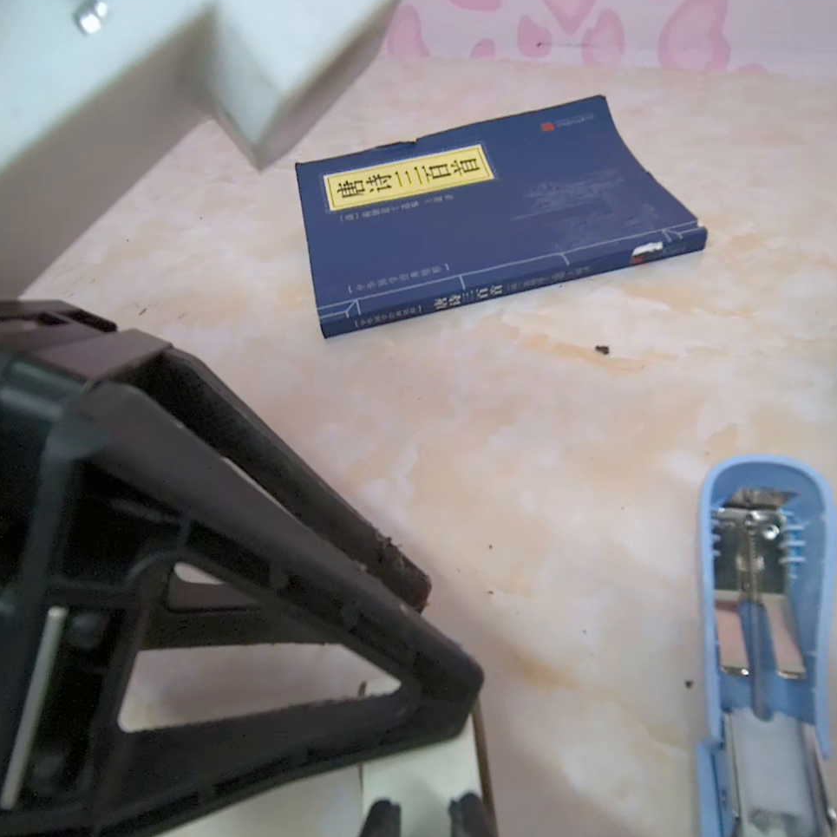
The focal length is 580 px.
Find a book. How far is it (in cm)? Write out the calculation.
Position in the image: (510, 204)
Endpoints: (309, 251), (646, 172)
Apparent size = √((646 − 309)² + (251 − 172)²) = 346 px
True size ≈ 18.3 cm
Depth = focal length × true size ÷ apparent size = 580 × 18.3 ÷ 346 = 30.7 cm
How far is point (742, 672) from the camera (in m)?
0.128
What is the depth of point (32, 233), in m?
0.091
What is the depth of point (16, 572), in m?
0.070
